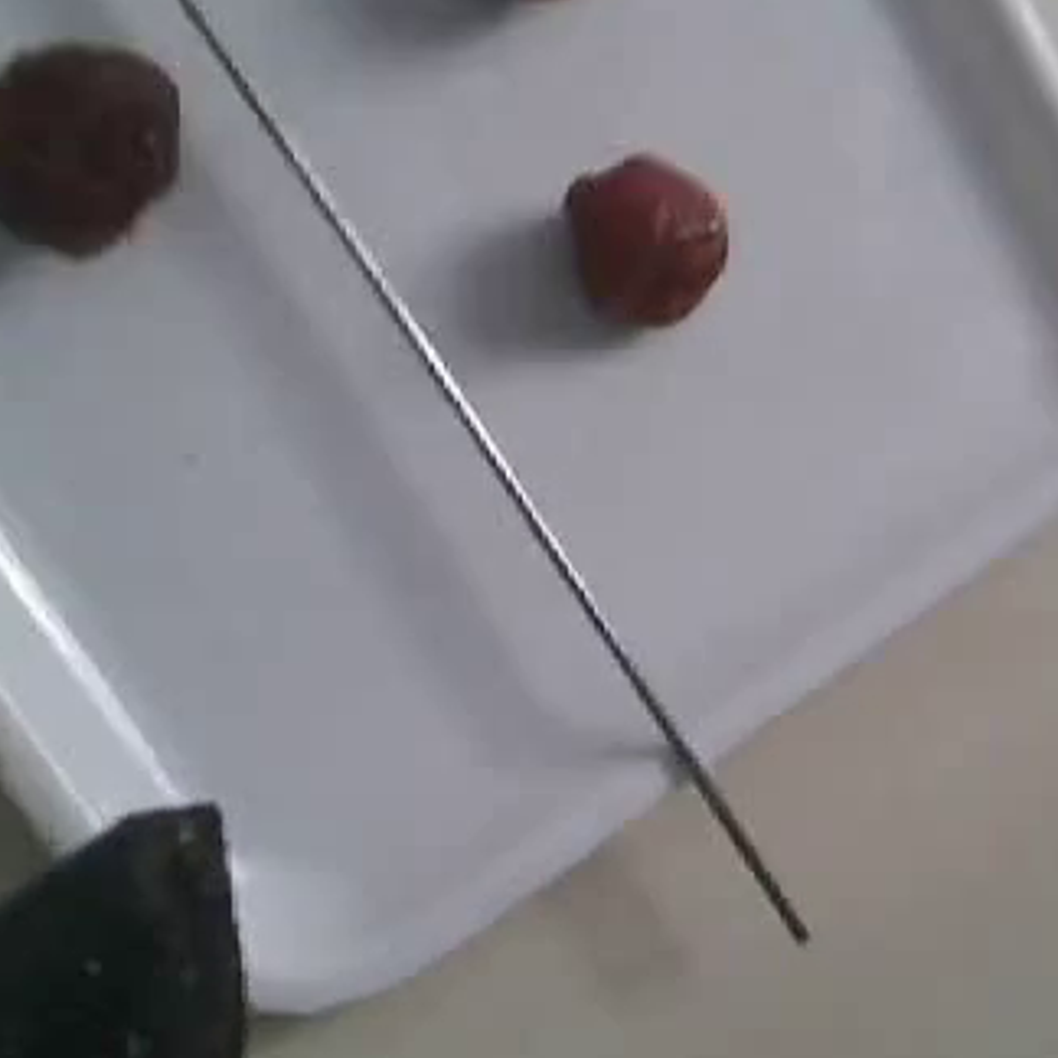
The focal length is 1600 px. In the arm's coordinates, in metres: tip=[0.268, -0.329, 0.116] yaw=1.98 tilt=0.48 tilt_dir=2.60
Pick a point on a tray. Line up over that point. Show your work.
Tray: pixel (181, 527)
Going straight down, the gripper lands at: (401, 632)
Error right in the image ~ -0.030 m
Error up in the image ~ 0.017 m
Image right, in the arm's axes = (cos(yaw), sin(yaw)) = (cos(1.98), sin(1.98)) = (-0.398, 0.917)
Image up, in the arm's axes = (-sin(yaw), cos(yaw)) = (-0.917, -0.398)
Move = error right * image right + error up * image up = -0.030 * (-0.398, 0.917) + 0.017 * (-0.917, -0.398) = (-0.004, -0.034) m
Target = tip + move = (0.268, -0.329) + (-0.004, -0.034) = (0.264, -0.363) m
Length of the move = sqrt((-0.004)**2 + (-0.034)**2) = 0.034 m
Lined up before the move (within 0.02 m)? 0.034 >= 0.02, so no
